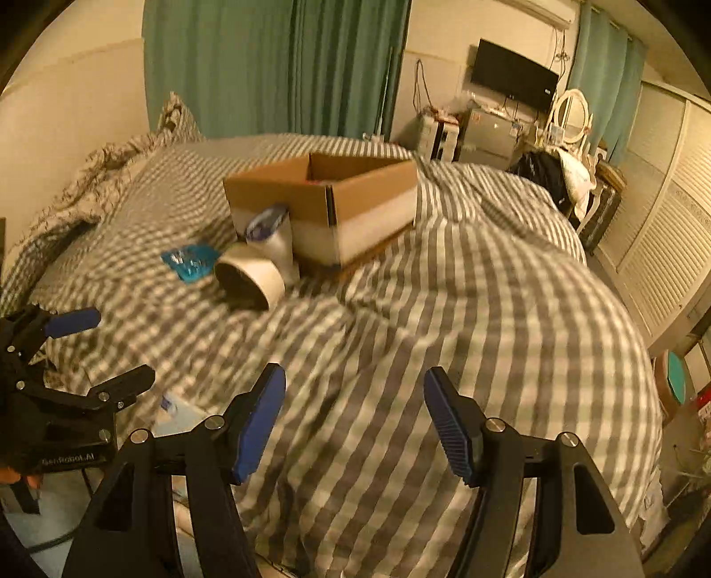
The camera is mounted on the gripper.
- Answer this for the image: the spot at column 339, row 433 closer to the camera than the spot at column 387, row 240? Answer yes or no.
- yes
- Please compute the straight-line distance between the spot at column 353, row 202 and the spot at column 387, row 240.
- 9.3 cm
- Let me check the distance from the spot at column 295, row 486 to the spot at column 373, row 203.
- 28.0 cm
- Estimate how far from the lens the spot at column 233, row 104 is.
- 120.9 cm
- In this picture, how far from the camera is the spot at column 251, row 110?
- 142.5 cm
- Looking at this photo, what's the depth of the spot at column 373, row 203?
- 29.8 cm
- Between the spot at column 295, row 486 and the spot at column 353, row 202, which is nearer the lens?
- the spot at column 295, row 486
